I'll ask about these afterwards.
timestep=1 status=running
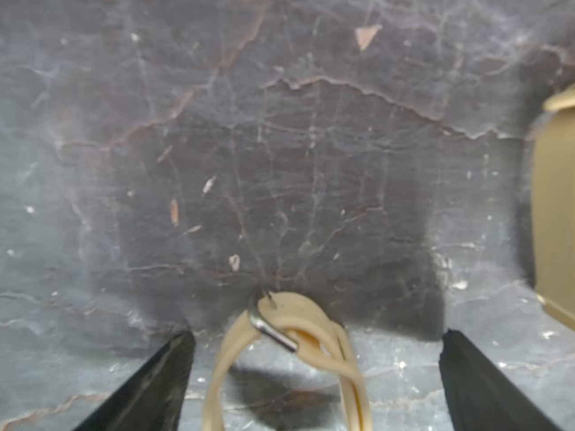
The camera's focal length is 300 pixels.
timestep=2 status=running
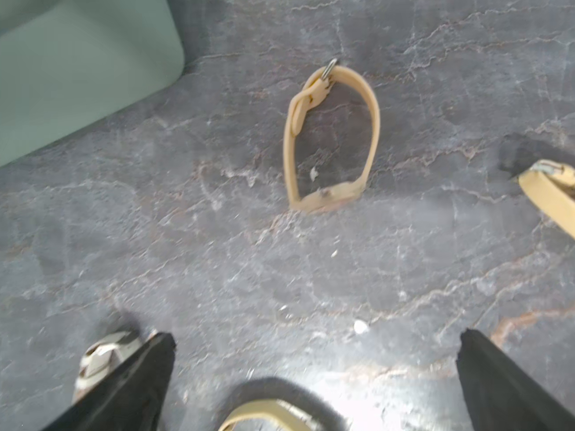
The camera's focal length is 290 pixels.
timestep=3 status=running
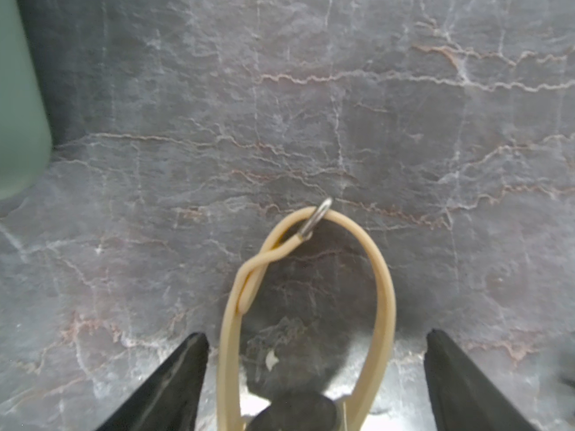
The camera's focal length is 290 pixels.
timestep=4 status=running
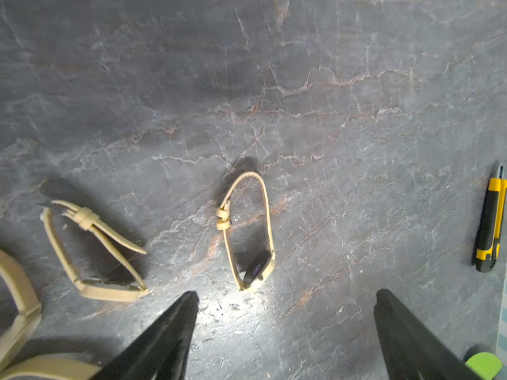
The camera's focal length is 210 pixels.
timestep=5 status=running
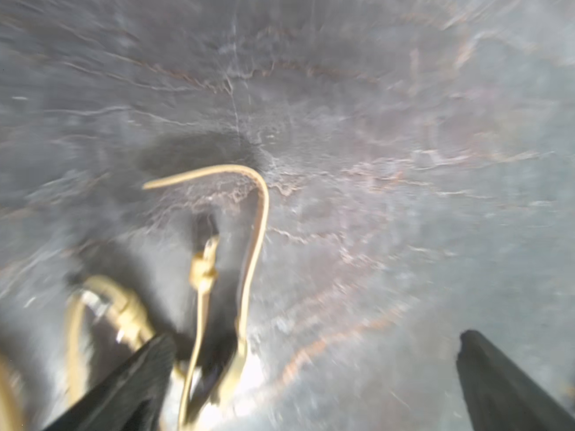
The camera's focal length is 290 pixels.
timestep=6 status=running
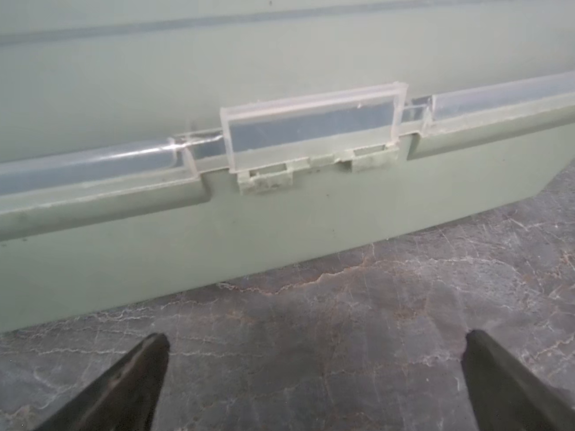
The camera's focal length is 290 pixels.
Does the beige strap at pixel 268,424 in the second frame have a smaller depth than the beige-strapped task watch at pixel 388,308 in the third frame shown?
No.
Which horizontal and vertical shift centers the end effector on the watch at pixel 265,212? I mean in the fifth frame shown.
24mm to the left, 12mm up.
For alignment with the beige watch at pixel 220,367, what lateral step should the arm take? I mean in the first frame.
27mm to the left.
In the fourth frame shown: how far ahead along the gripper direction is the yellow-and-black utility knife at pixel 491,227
208mm.
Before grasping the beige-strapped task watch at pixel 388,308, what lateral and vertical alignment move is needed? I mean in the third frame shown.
25mm to the right, 7mm up.
